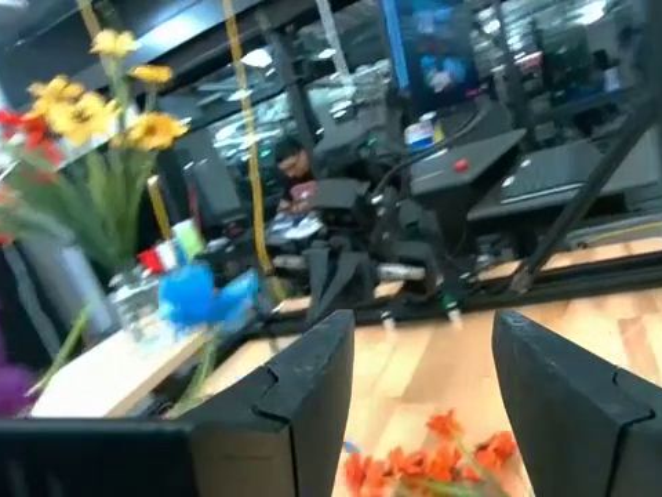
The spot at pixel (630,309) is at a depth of 0.50 m.
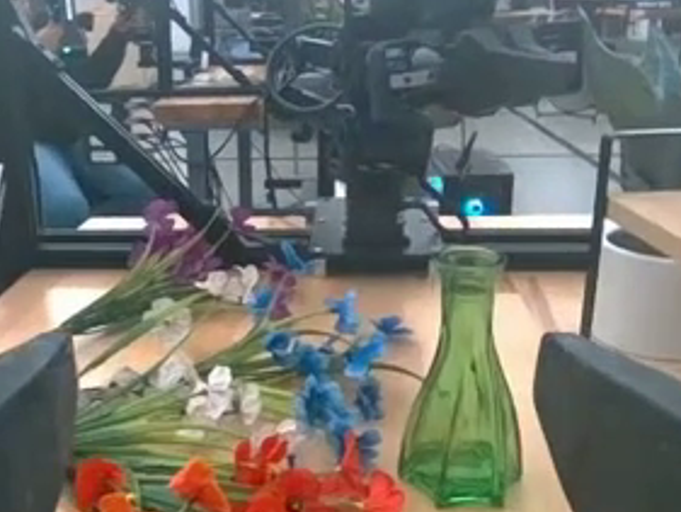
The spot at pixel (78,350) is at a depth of 0.58 m.
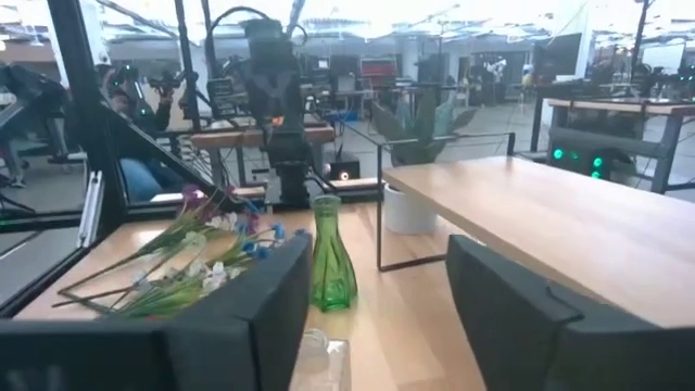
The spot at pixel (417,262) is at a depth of 0.51 m.
